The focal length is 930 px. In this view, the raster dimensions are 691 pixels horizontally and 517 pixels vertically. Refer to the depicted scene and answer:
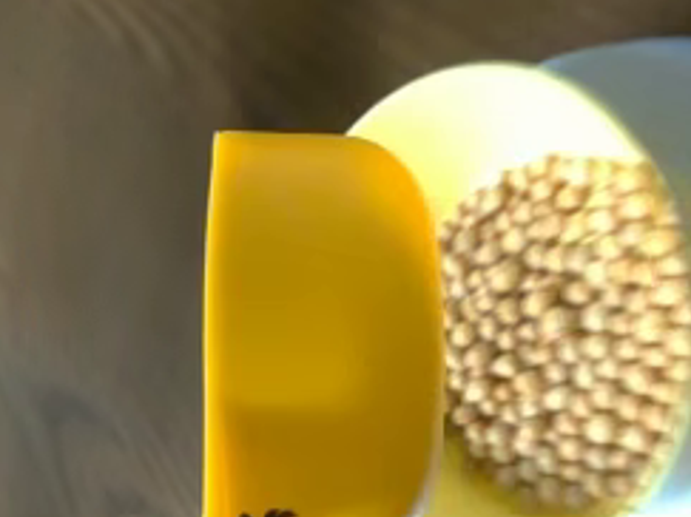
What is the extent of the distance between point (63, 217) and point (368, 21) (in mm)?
259

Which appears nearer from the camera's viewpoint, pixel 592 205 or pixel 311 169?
pixel 311 169

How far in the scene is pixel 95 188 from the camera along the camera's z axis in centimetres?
51.7

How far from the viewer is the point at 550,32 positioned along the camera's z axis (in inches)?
12.12

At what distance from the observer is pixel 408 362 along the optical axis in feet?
0.377

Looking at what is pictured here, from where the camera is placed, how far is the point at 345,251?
0.380ft

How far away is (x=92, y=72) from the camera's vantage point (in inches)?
20.96

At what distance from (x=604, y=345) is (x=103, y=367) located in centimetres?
33.1

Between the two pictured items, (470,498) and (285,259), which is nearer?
(285,259)

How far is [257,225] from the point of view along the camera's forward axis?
11.5 cm

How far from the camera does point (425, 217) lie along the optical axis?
0.125 m

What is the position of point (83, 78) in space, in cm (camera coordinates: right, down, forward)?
(-15.8, -10.9, 54.1)

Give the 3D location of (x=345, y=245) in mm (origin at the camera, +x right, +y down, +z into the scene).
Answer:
(-1, -2, 116)

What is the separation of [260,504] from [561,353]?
0.140 metres

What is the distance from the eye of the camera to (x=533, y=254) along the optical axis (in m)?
0.242

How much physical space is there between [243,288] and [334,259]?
12 millimetres

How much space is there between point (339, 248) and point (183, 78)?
36.6cm

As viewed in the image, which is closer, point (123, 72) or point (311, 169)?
point (311, 169)

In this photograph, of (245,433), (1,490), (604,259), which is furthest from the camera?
(1,490)

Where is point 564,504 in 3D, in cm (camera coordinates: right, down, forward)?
(5.1, 5.9, 22.9)

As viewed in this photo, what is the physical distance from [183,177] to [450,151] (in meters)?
0.230

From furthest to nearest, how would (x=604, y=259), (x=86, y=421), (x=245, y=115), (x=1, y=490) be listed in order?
(x=1, y=490), (x=86, y=421), (x=245, y=115), (x=604, y=259)

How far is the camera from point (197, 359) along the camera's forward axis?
0.428 m
